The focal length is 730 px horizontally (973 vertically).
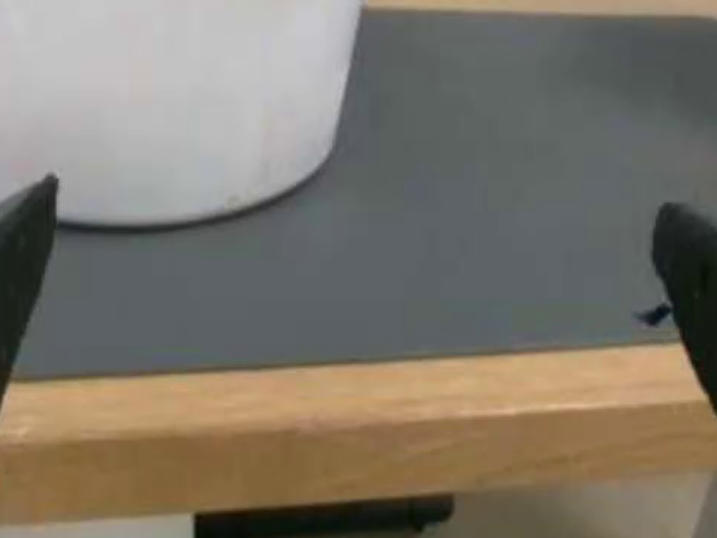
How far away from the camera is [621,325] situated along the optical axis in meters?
0.27

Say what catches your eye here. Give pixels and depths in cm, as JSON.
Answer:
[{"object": "bowl", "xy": [124, 36], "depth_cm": 25.0}]

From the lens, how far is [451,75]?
1.551ft

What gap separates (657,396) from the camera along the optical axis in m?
0.24

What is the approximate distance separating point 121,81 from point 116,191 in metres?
0.04

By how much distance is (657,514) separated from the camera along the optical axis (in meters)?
1.44

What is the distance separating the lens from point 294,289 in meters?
0.27

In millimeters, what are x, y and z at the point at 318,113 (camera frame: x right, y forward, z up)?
(-18, 314, 51)

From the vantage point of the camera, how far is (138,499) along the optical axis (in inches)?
8.30

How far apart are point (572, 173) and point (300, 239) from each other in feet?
0.49

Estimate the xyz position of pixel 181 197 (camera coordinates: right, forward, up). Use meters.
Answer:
(-0.072, 0.289, 0.022)

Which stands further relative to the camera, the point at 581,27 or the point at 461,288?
the point at 581,27

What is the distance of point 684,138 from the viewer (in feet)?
1.37

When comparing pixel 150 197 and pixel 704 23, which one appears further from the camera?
pixel 704 23

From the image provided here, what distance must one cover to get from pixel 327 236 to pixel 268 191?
3.1 centimetres

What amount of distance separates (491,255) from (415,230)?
3.3 centimetres

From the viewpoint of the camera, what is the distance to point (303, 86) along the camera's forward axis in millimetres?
297

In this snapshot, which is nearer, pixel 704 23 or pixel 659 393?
pixel 659 393
